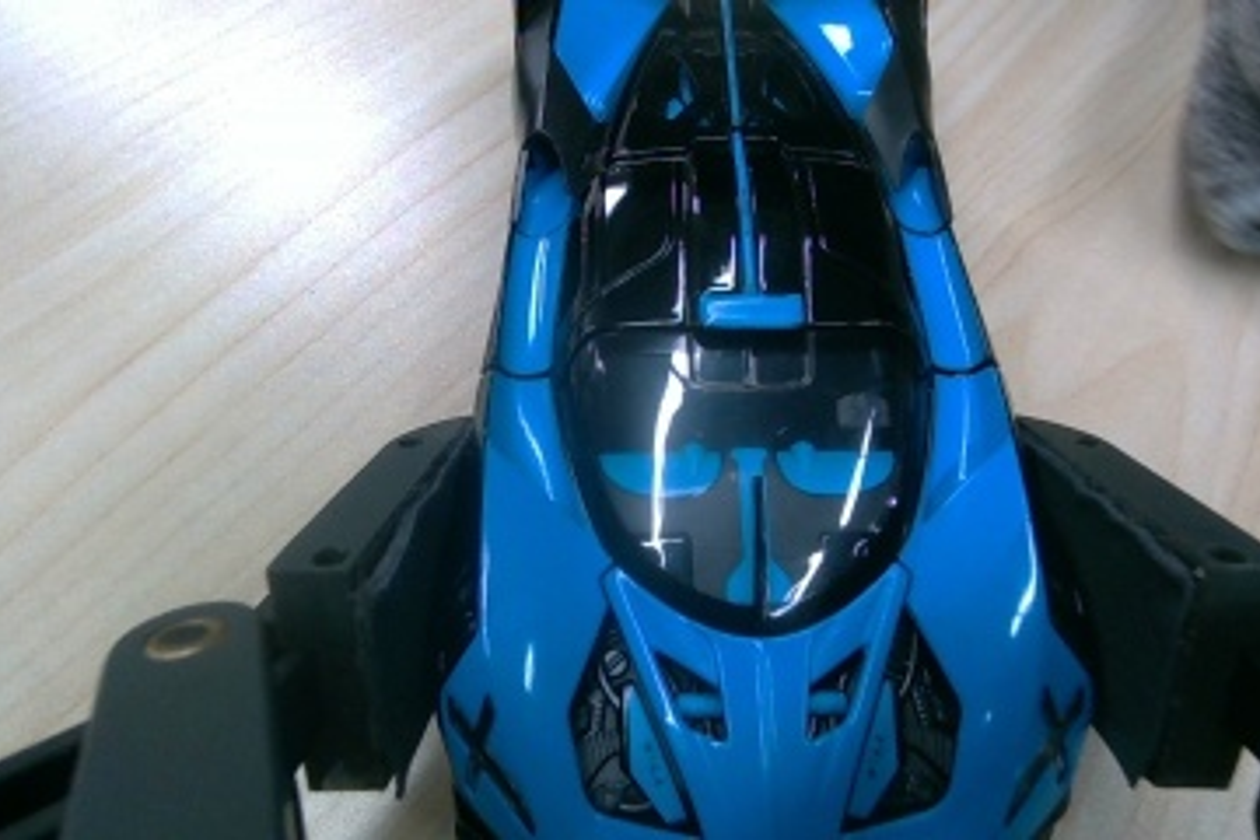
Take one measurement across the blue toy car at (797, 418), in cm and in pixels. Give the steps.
Physical span ≈ 5.6 cm
Endpoints: (481, 418), (1009, 418)
Span in the image = 1009 - 481 = 528 px
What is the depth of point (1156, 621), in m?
0.066
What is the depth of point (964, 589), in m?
0.072
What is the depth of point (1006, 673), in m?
0.069
